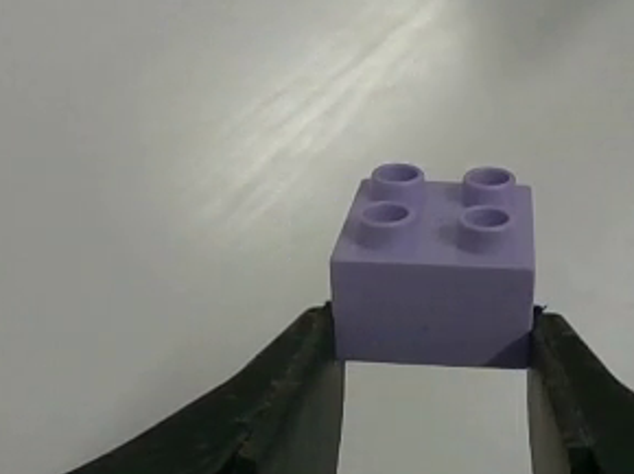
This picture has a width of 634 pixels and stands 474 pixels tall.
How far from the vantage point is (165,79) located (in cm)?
35.1

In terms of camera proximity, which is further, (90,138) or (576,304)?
(576,304)

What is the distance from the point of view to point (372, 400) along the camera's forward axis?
0.35 m

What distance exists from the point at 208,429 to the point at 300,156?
0.27 meters

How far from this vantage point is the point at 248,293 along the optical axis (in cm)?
34.9

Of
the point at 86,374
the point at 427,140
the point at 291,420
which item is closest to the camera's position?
the point at 291,420

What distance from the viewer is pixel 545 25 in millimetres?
384

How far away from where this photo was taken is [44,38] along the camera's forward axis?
1.130ft

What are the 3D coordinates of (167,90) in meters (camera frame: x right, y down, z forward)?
(-0.057, -0.058, 0.351)

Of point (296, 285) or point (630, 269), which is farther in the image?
point (630, 269)

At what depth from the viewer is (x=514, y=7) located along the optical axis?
38.2cm

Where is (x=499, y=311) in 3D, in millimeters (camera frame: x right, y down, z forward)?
(28, 11, 130)

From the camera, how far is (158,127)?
0.35 meters

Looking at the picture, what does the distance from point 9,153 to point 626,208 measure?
0.850 feet

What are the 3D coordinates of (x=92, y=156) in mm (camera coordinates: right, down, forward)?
(-83, -31, 343)

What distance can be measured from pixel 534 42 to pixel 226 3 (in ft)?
0.45

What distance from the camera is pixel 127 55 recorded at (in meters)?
0.35

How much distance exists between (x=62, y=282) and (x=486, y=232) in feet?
0.79

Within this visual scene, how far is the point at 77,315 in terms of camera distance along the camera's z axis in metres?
0.34

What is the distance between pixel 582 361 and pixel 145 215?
0.833ft

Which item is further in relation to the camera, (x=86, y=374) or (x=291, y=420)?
(x=86, y=374)

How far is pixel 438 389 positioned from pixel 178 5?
0.19 meters

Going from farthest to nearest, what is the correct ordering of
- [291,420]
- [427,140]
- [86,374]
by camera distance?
[427,140] → [86,374] → [291,420]
